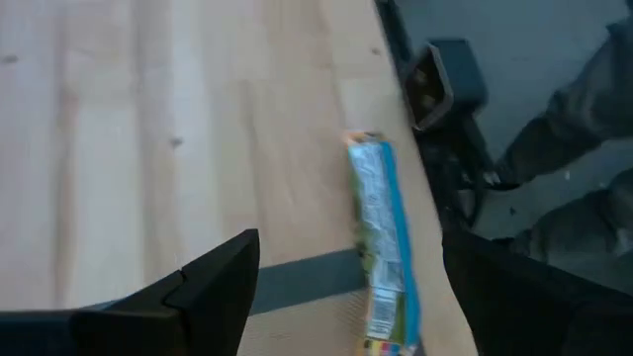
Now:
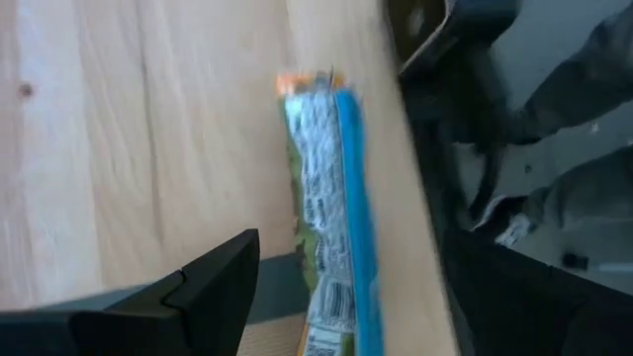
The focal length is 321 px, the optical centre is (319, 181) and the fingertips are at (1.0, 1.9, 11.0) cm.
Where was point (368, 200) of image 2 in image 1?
[404, 211]
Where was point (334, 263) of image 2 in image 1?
[387, 249]
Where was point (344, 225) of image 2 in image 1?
[392, 225]
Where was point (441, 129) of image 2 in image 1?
[445, 170]
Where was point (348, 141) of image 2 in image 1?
[391, 173]
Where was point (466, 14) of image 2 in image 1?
[460, 97]
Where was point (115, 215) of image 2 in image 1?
[234, 222]
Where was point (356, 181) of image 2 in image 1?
[397, 199]
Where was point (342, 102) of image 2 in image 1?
[385, 149]
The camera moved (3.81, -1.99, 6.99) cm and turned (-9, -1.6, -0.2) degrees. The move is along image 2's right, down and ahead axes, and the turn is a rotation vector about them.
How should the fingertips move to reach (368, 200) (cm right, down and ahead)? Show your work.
Same point in image 1: (404, 211)
Lens distortion: small
Without the rotation = (404, 211) rotated by (9, 1.6, 0.2) degrees = (413, 161)
Disparity in x = 413 − 368 = 45 px
Pixels from centre = 413 − 319 = 94 px
Depth = (focal length × move right − pixels from centre × move ahead) / disparity = (321 × 3.81 − 94 × 6.99) / 45 = (1223.01 − 657.06) / 45 = 565.95 / 45 = 12.6 cm
Right of the camera = (x − centre x) × depth / focal length = (368 − 319) × 12.6 / 321 = 1.9 cm
Down from the camera = (y − centre y) × depth / focal length = (200 − 181) × 12.6 / 321 = 0.7 cm
Offset = (right, down, depth) − fingertips = (1.9, 0.7, 12.6) − (1.0, 1.9, 11.0) = (0.9, -1.2, 1.6) cm
Is that point where the fingertips would close? no
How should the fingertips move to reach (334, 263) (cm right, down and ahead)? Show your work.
Same point in image 1: (387, 249)
Lens distortion: small
Without the rotation = (387, 249) rotated by (9, 1.6, 0.2) degrees = (395, 198)
Disparity in y = 198 − 263 = -65 px
Pixels from centre = 198 − 181 = 17 px
Depth = (focal length × move down − pixels from centre × move ahead) / disparity = (321 × (-1.99) − 17 × 6.99) / (-65) = (-638.79 − 118.83) / (-65) = -757.62 / (-65) = 11.7 cm
Right of the camera = (x − centre x) × depth / focal length = (334 − 319) × 11.7 / 321 = 0.5 cm
Down from the camera = (y − centre y) × depth / focal length = (263 − 181) × 11.7 / 321 = 3.0 cm
Offset = (right, down, depth) − fingertips = (0.5, 3.0, 11.7) − (1.0, 1.9, 11.0) = (-0.5, 1.1, 0.7) cm
Is that point where the fingertips would close? maybe
